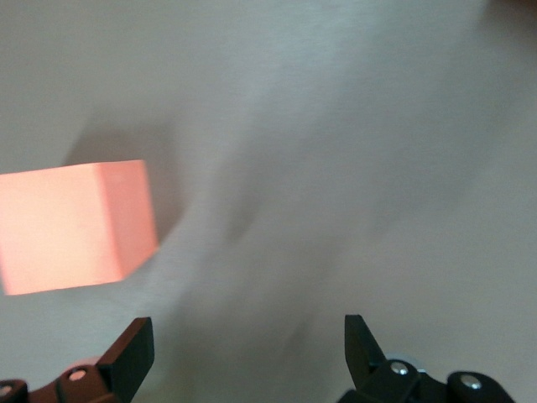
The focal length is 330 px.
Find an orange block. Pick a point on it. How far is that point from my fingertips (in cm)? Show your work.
Where the fingertips would meet: at (249, 321), depth ~ 16.4 cm
Orange block: at (77, 222), depth ~ 16.3 cm
Ahead = object depth - fingertip depth = 16.3 - 16.4 = -0.1 cm
Right of the fingertips ~ -8.7 cm
Down from the fingertips ~ -5.0 cm
Straight-line distance = sqrt(ahead**2 + right**2 + down**2) = sqrt((-0.1)**2 + (-8.7)**2 + (-5.0)**2) = 10.0 cm
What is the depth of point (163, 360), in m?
0.24
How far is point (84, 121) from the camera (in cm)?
21.3
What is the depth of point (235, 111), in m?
0.21
